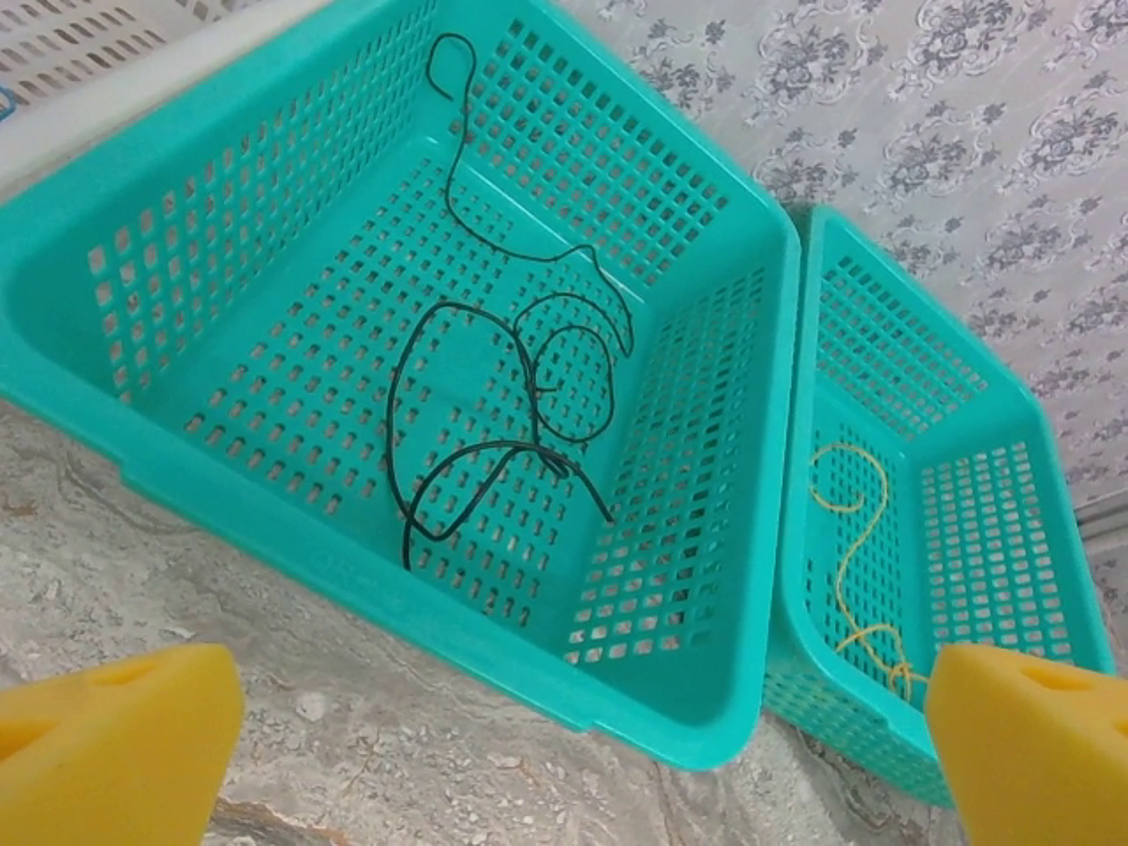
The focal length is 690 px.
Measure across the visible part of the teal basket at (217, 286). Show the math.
Physical span: about 26.5 cm
Edges: (127, 128), (781, 492)
Apparent span = sqrt((781 - 127)^2 + (492 - 128)^2) = 748 px
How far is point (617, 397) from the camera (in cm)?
42.0
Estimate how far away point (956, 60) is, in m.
0.409
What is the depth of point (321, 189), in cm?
33.1
